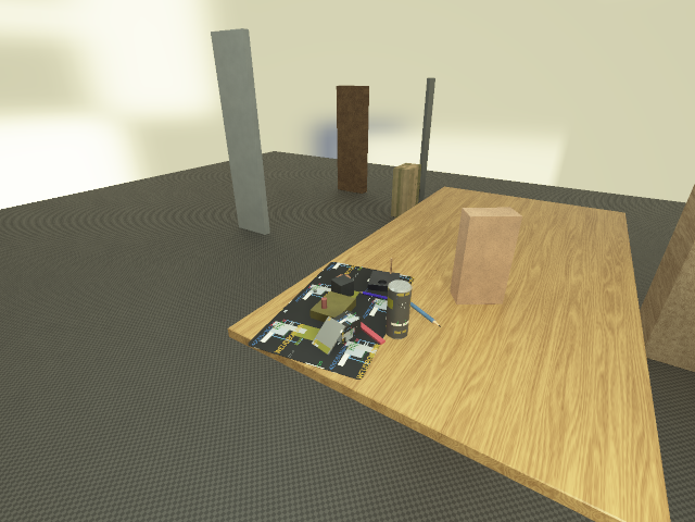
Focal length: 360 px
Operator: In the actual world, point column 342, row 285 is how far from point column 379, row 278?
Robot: about 137 millimetres
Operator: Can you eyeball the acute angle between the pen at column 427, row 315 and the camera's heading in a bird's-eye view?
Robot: about 29°
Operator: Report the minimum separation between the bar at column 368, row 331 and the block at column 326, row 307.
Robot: about 27 millimetres
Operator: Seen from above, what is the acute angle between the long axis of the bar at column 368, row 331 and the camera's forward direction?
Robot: about 37°
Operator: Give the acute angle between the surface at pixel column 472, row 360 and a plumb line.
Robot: about 90°
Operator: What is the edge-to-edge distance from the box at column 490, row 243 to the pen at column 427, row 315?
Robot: about 106 millimetres
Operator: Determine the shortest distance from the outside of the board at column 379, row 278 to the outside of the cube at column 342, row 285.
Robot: about 49 millimetres
